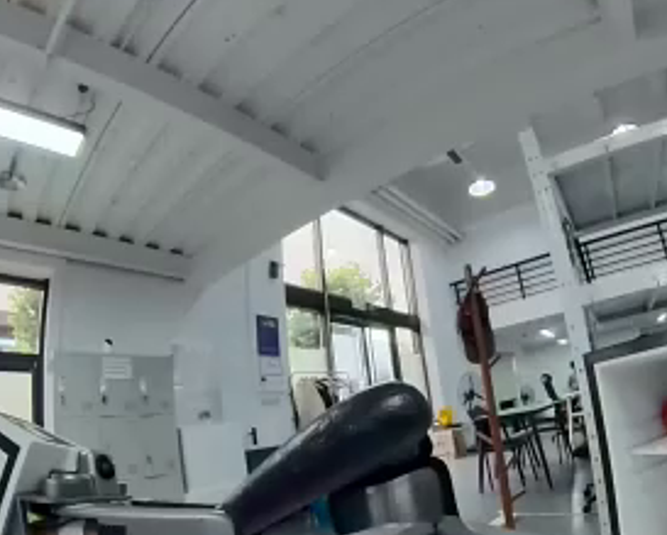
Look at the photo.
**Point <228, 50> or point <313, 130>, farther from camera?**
Point <313, 130>

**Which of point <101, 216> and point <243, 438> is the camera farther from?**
Point <243, 438>

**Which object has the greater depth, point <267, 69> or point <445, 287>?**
Point <445, 287>

